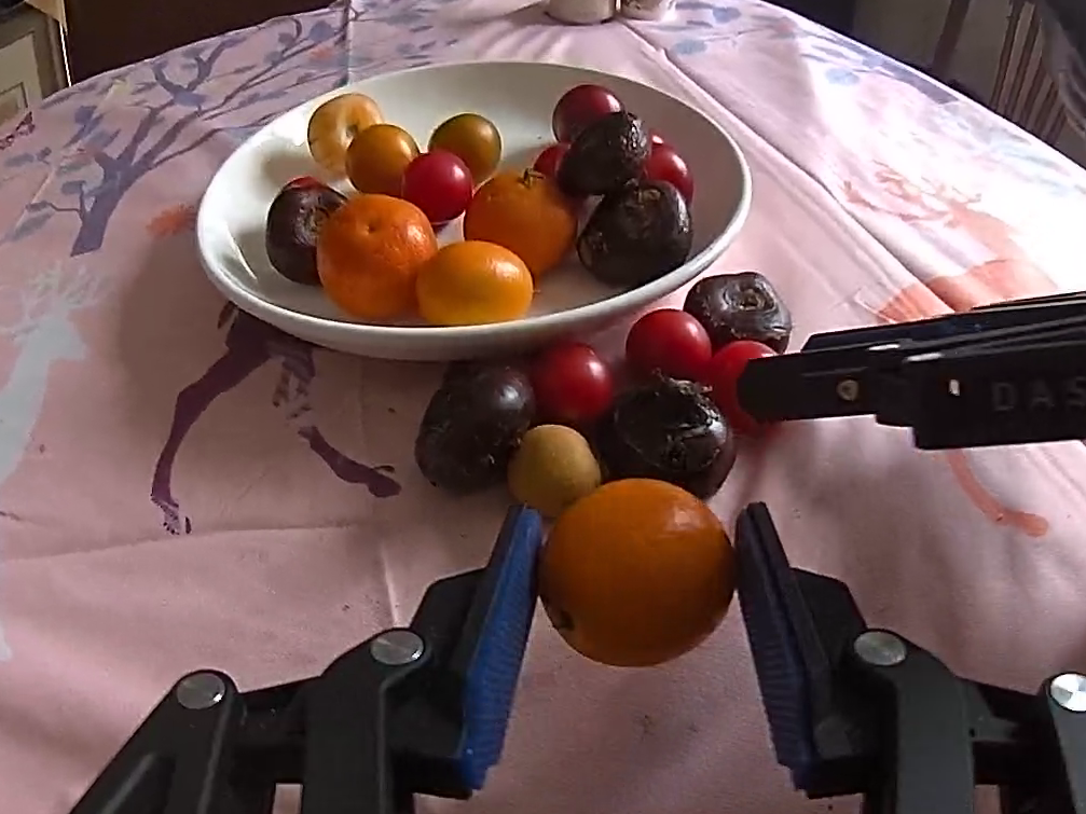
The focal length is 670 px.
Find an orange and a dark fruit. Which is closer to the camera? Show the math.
Orange: at (635, 573), depth ≈ 10.6 cm
Dark fruit: at (635, 236), depth ≈ 25.2 cm
Depths: 10.6 < 25.2
Answer: orange
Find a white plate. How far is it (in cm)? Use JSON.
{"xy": [516, 96], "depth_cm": 37.7}
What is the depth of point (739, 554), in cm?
11.4
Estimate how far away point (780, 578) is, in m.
0.095
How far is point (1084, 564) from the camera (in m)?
0.176
